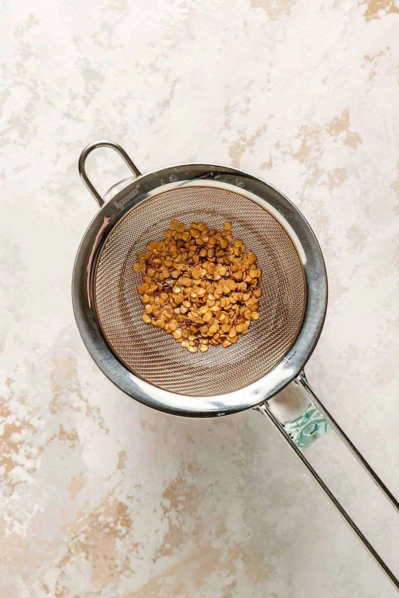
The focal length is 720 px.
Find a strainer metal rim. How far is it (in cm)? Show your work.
Pixel: (241, 188)
Edge pixels: (103, 206), (298, 371)
Size in the image = √((298 - 103)² + (371 - 206)²) = 255 px
Real size ≈ 11.5 cm
Distance from the camera = focal length · real size / size in the image = 720 · 11.5 / 255 = 32.5 cm
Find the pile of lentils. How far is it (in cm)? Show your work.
Pixel: (199, 286)
Edge pixels: (163, 233), (237, 340)
Size in the image = √((237 - 163)² + (340 - 233)²) = 130 px
Real size ≈ 6.5 cm
Distance from the camera = focal length · real size / size in the image = 720 · 6.5 / 130 = 36.0 cm
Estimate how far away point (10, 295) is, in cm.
37.9
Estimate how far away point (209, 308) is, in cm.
35.4
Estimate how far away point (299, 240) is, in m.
0.320
